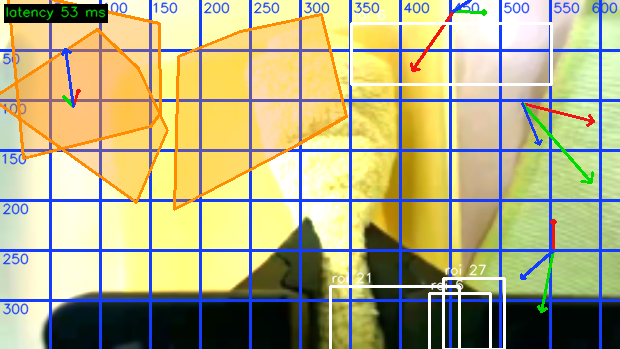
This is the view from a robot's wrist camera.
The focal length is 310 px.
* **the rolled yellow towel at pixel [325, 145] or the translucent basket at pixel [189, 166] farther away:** the translucent basket
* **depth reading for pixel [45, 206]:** 18.9 centimetres
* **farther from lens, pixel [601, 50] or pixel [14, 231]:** pixel [14, 231]
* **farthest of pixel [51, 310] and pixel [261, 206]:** pixel [51, 310]
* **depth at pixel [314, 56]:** 10.8 centimetres
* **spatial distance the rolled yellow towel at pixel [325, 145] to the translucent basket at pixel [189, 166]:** 8.4 centimetres
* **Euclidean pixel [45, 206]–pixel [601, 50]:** 27.7 centimetres
